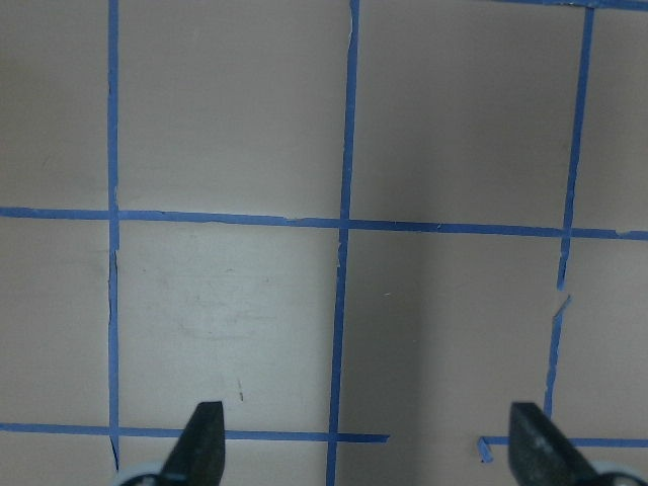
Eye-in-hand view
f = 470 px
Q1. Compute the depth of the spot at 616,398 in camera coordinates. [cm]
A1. 53.1

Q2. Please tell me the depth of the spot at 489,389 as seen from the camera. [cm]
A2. 52.4

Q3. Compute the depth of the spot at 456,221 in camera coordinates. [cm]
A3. 50.2

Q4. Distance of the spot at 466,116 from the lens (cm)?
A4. 49.1

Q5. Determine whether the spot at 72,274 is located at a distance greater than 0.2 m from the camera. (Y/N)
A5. Y

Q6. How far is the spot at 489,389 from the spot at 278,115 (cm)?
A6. 37.6

